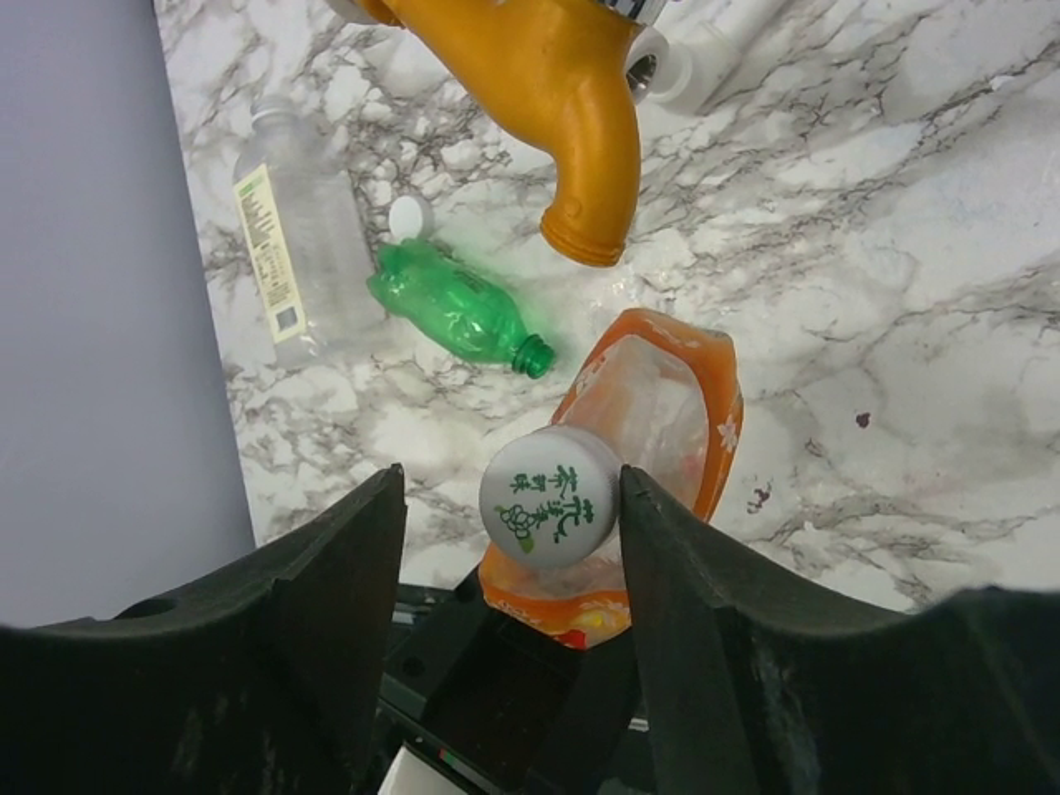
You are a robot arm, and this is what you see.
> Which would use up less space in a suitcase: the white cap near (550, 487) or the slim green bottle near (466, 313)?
the white cap
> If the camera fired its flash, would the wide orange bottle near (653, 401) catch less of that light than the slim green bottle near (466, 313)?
no
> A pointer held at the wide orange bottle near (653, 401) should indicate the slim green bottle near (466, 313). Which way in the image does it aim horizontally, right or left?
left
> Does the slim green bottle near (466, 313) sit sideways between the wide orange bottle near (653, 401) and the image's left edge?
yes
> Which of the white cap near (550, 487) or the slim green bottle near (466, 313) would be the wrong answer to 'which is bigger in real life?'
the white cap
